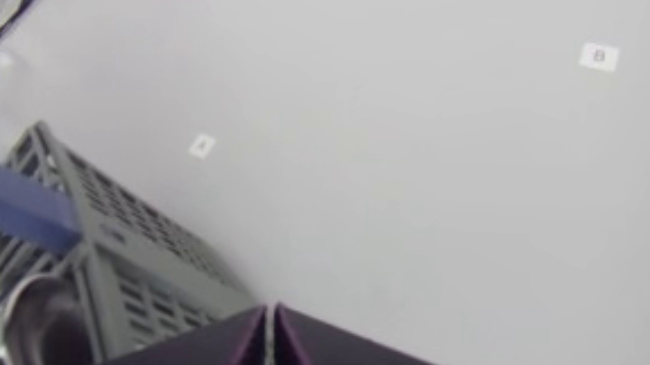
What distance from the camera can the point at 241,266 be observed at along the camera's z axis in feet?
0.84

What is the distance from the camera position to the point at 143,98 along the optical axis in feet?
1.26

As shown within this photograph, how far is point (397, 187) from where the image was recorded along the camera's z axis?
236 millimetres

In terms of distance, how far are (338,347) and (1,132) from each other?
594 millimetres

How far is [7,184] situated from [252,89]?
0.646ft

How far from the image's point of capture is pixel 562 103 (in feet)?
0.71

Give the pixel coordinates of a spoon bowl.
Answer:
(28, 327)

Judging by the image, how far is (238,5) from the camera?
0.38m

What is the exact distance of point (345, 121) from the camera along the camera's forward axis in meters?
0.27

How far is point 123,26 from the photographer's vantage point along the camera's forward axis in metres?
0.47

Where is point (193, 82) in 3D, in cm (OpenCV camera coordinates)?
(-9.4, -7.2, 35.8)

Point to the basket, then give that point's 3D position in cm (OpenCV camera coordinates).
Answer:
[60, 209], at (-8.6, 0.9, 15.2)

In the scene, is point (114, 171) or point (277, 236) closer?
point (277, 236)

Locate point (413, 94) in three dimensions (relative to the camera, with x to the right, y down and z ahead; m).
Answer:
(0.045, -0.045, 0.258)

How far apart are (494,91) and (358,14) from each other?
0.11 m

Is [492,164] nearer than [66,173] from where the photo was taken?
No

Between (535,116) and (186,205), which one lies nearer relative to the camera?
(535,116)

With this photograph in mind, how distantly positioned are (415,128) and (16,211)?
0.18m

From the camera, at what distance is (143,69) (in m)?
0.41
